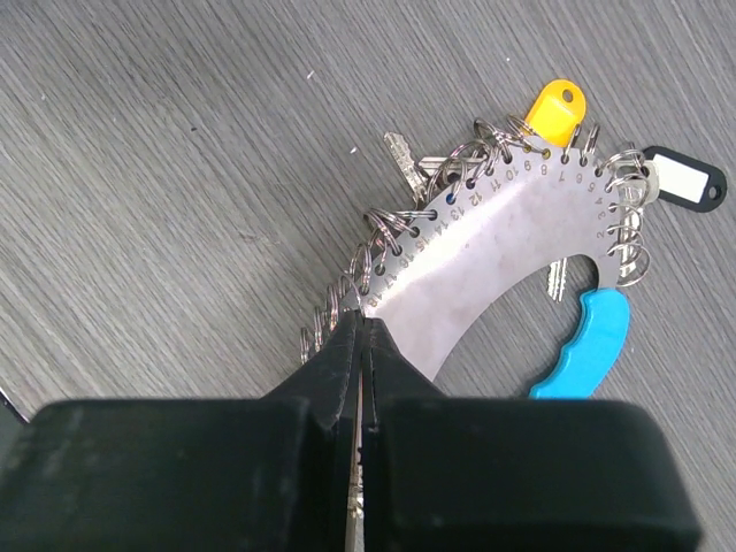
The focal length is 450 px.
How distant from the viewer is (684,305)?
21.3cm

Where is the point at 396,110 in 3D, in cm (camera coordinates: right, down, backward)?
(1.1, -6.9, -18.7)

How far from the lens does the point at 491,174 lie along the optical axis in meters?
0.178

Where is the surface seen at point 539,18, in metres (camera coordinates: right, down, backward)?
(0.073, -0.111, -0.192)

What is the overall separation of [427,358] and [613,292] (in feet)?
0.296

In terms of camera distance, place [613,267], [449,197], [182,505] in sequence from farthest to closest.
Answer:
[613,267] > [449,197] > [182,505]

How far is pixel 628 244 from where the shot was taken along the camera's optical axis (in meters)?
0.202

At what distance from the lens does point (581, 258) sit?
204mm

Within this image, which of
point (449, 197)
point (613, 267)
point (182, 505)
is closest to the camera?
point (182, 505)

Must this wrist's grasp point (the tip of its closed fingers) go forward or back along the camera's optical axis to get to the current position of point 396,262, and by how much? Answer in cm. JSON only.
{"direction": "forward", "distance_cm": 2.3}

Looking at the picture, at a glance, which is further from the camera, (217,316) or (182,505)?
(217,316)

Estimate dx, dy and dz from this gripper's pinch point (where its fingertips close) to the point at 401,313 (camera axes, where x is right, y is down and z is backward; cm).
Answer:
(1.5, -0.3, -2.6)

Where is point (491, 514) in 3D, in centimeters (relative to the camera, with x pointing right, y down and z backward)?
(0.8, 1.6, -2.9)

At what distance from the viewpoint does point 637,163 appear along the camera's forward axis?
0.665 feet

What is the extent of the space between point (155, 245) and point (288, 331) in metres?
0.063

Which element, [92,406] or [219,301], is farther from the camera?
[219,301]

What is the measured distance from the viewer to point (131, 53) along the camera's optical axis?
0.564 ft

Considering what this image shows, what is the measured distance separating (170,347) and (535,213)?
16.0cm

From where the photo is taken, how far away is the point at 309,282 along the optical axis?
0.619 feet

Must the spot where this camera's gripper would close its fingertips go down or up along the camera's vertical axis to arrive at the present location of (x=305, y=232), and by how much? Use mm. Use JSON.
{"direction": "up", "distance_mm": 36}

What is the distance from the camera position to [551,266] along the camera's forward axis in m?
0.201

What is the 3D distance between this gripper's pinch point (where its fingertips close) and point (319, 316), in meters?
0.044

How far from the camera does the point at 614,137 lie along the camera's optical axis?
20.1cm

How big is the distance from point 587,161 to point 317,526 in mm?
181

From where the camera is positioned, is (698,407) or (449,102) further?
(698,407)

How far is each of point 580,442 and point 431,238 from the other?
0.146 metres

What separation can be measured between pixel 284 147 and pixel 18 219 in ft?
0.347
